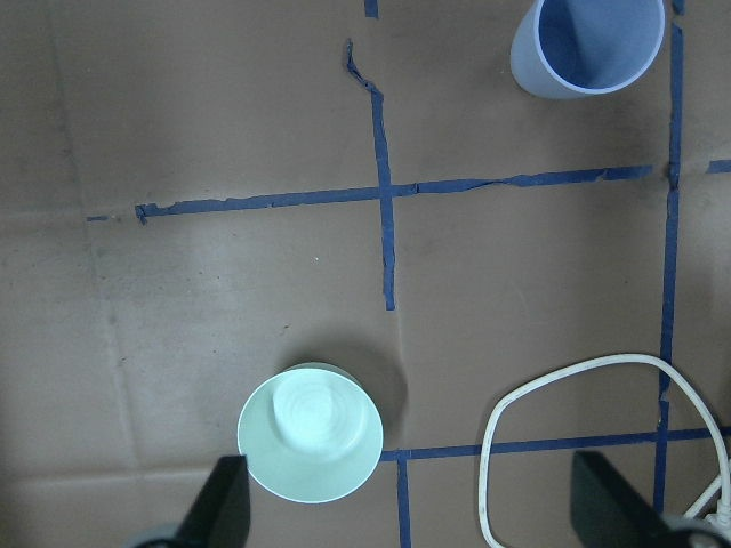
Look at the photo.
the mint-green bowl at (311, 432) lateral side relative to the gripper: left
the mint-green bowl at (311, 432) depth along approach from the gripper tips: 30.4 cm
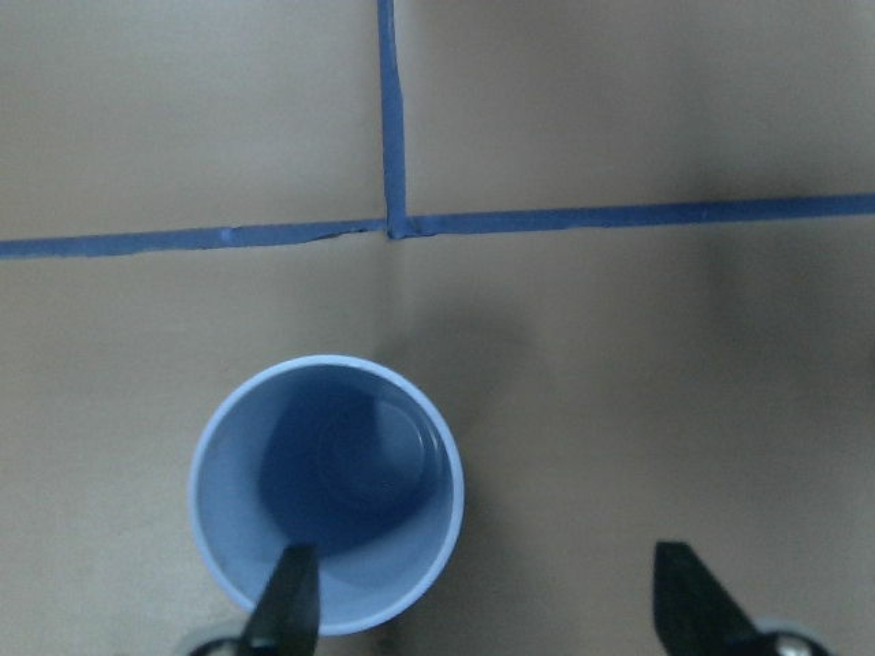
the standing blue cup at (326, 492) lateral side relative to the gripper: left
the standing blue cup at (326, 492) depth along approach from the gripper tips: 10.8 cm
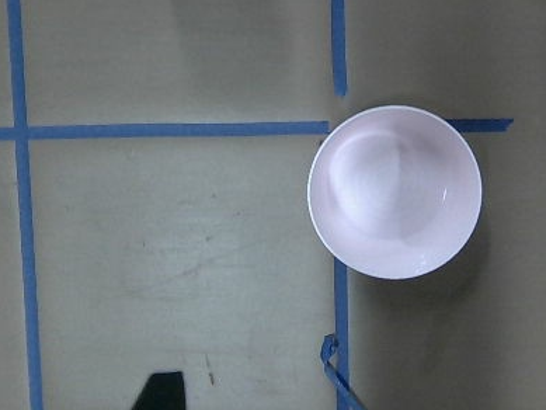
the pale pink bowl at (393, 193) lateral side relative to the gripper: right
the pale pink bowl at (393, 193) depth along approach from the gripper tips: 32.4 cm
